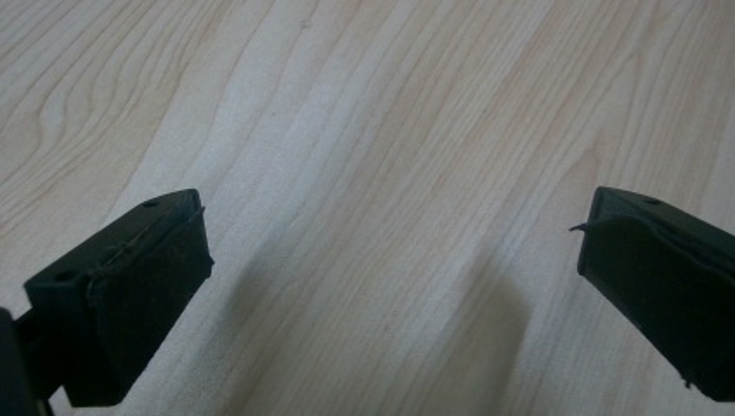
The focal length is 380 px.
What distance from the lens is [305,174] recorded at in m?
0.119

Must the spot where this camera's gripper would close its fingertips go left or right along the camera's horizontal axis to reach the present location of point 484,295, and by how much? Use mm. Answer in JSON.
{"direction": "right", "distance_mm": 24}

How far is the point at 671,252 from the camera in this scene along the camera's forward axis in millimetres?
66

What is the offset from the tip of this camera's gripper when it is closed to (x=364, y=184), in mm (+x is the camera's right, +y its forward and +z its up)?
(-11, 7, 9)

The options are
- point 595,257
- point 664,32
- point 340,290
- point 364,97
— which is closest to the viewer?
point 595,257

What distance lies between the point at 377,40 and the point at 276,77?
40mm

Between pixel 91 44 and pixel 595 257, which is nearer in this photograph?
pixel 595 257

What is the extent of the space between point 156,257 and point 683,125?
175mm

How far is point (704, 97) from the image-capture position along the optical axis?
14.3cm

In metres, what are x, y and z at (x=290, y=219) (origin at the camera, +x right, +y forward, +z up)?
(-0.023, 0.114, -0.003)

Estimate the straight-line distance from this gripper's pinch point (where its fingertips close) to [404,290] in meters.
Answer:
0.022

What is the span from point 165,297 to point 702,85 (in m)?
0.194

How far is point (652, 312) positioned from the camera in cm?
7.1

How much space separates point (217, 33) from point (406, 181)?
0.088 meters

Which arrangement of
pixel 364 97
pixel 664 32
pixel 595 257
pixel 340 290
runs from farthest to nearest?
pixel 664 32, pixel 364 97, pixel 340 290, pixel 595 257

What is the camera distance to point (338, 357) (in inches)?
4.01

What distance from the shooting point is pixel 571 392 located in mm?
103

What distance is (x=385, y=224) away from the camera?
0.379 feet

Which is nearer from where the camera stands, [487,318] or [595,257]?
[595,257]

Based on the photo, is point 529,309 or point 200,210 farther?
point 529,309

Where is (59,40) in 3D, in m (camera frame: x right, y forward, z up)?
(-0.108, 0.131, 0.059)

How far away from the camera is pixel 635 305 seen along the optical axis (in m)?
0.075

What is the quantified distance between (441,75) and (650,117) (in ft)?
0.259

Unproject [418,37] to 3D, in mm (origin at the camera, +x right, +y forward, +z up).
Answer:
(19, 141, 64)

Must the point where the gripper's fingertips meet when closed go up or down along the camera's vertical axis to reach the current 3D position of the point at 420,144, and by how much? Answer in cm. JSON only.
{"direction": "up", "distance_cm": 2.3}

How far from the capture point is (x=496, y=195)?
122 mm
